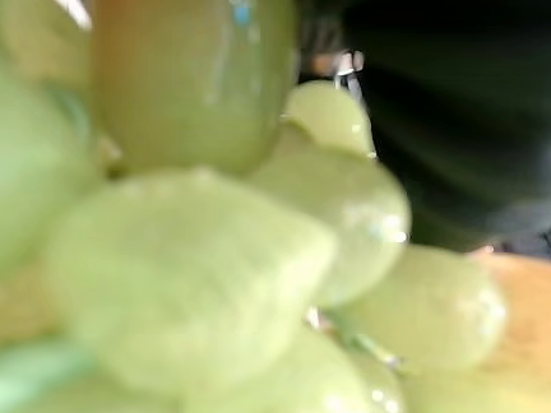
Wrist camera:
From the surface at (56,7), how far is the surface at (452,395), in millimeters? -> The distance from the surface at (56,7) to the surface at (452,395) is 98 millimeters.
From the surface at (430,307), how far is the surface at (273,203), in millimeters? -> The distance from the surface at (430,307) to the surface at (273,203) is 38 millimeters.
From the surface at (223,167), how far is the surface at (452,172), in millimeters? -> The distance from the surface at (223,167) to the surface at (452,172) is 35 millimeters.
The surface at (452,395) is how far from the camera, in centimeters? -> From the viewpoint of this photo, the surface at (452,395) is 7.7 centimeters away.
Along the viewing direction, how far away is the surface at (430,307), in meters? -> The surface at (430,307) has a depth from the camera of 0.075 meters.
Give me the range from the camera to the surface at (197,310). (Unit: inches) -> From the viewpoint of this photo, the surface at (197,310) is 2.2 inches away.
